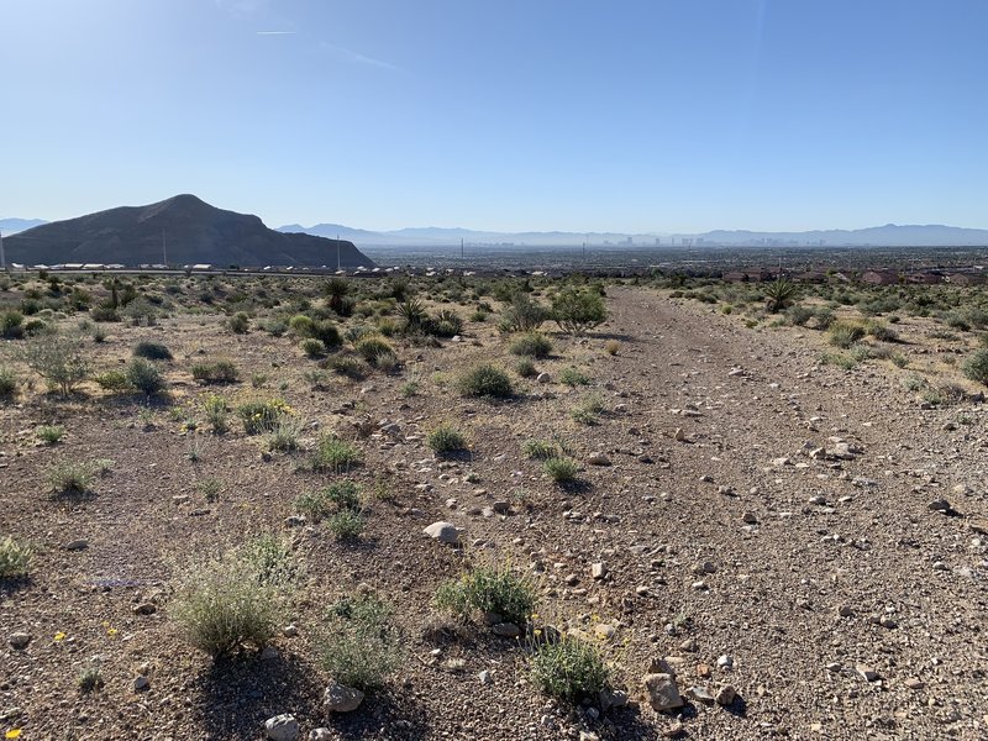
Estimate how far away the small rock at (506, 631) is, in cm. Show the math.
Edge pixels: (491, 629), (521, 631)
Physical size ≈ 22.9 cm
Size in the image = √((521 - 491)² + (631 - 629)²) = 30 px
Focal length ≈ 650 px
Distance from the camera = focal length · physical size / size in the image = 650 · 22.9 / 30 = 496.2 cm
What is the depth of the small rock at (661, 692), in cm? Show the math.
Edge pixels: (645, 692), (680, 692)
Physical size ≈ 22.9 cm
Size in the image = 680 - 645 = 35 px
Distance from the camera = focal length · physical size / size in the image = 650 · 22.9 / 35 = 425.3 cm
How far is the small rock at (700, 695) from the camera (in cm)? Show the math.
Edge pixels: (685, 691), (715, 701)
Physical size ≈ 20.7 cm
Size in the image = √((715 - 685)² + (701 - 691)²) = 32 px
Distance from the camera = focal length · physical size / size in the image = 650 · 20.7 / 32 = 420.5 cm
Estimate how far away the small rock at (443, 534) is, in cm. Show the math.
Edge pixels: (423, 530), (459, 538)
Physical size ≈ 38.5 cm
Size in the image = √((459 - 423)² + (538 - 530)²) = 37 px
Distance from the camera = focal length · physical size / size in the image = 650 · 38.5 / 37 = 676.4 cm
